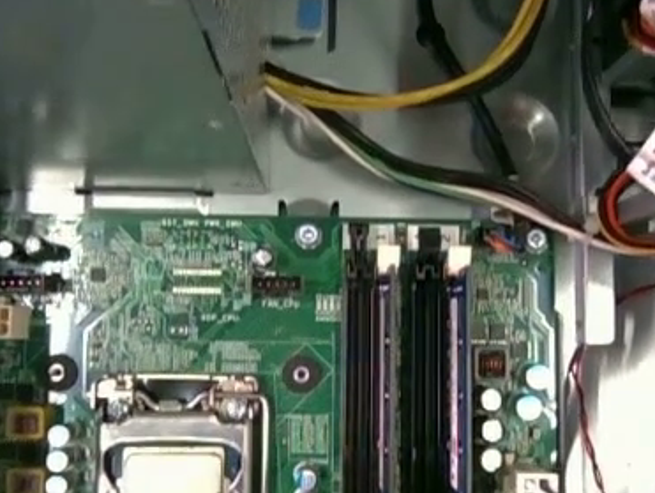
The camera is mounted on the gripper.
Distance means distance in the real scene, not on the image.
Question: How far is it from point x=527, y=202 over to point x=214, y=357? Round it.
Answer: Around 11 cm.

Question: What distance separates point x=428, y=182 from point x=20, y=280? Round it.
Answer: Around 13 cm.

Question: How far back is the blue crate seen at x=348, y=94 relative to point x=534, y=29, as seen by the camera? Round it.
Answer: I'd need a view that shows the blue crate, and this one doesn't.

